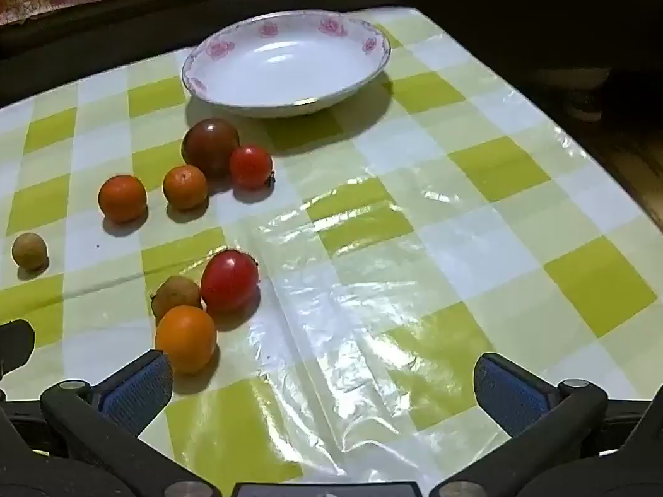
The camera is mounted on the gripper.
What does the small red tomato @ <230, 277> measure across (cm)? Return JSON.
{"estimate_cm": 3.2}

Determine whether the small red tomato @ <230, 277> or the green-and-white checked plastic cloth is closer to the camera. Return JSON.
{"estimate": "small red tomato"}

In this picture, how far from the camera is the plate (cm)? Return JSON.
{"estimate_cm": 42.0}

